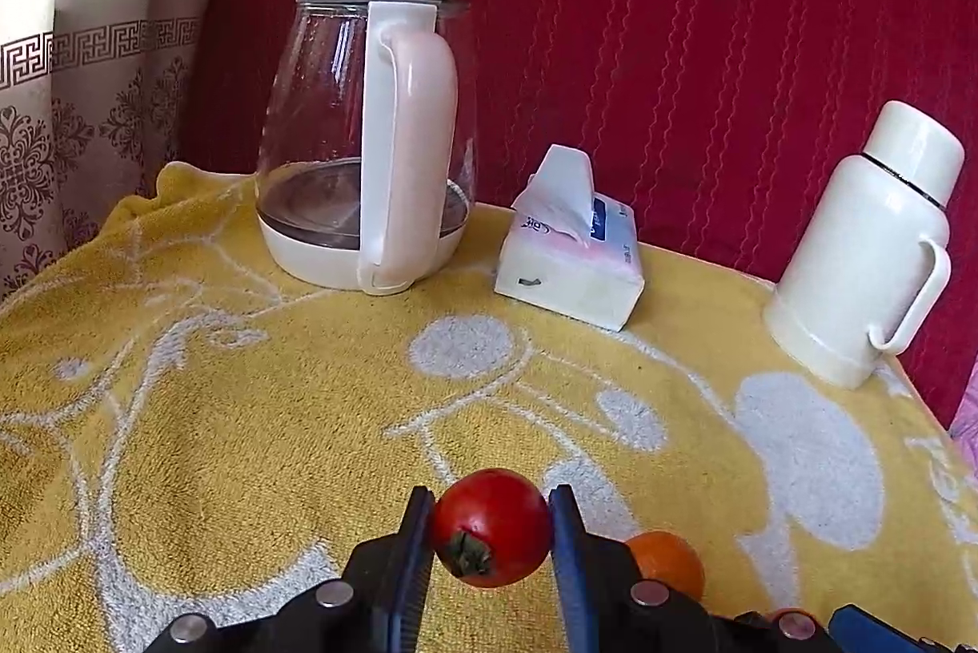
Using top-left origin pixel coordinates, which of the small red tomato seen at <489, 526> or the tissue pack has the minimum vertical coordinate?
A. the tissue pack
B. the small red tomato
A
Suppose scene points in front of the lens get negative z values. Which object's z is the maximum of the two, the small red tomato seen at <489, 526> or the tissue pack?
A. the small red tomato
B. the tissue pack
A
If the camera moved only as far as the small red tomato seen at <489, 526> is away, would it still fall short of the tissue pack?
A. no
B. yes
B
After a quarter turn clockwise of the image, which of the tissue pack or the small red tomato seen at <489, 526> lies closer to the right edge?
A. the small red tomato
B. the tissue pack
B
